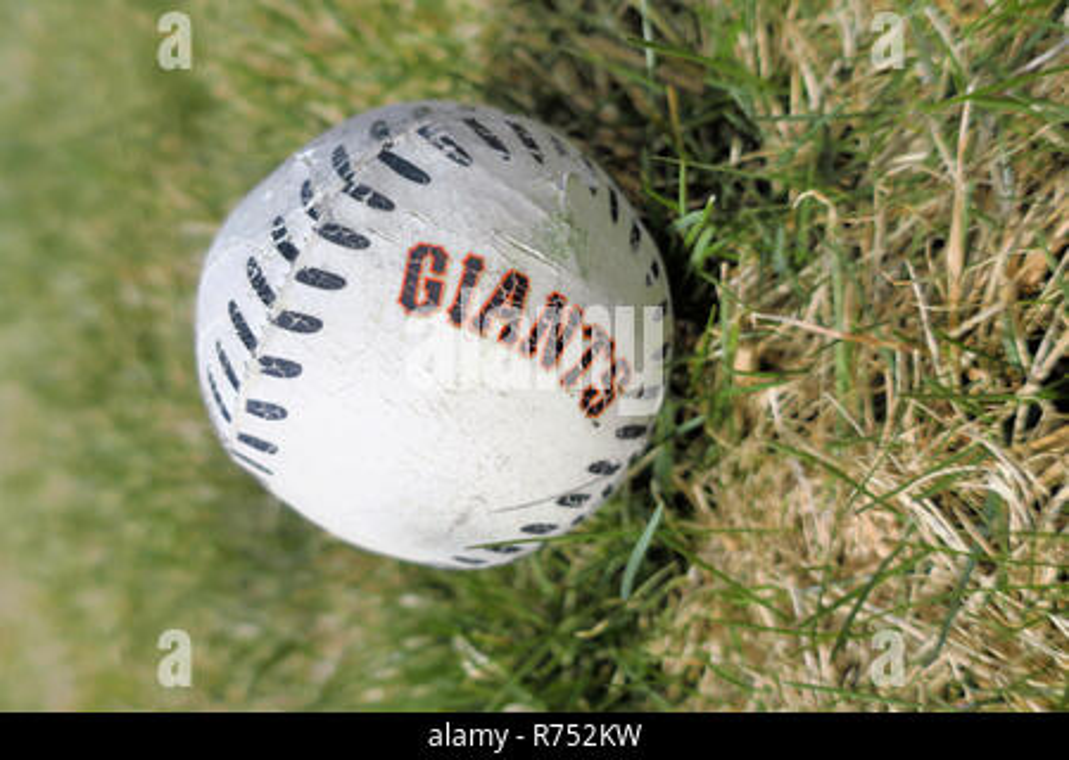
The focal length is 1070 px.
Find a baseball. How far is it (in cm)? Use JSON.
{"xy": [433, 336], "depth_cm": 15.9}
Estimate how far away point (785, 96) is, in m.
0.198
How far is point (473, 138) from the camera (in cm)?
16.9
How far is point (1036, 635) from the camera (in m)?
0.172
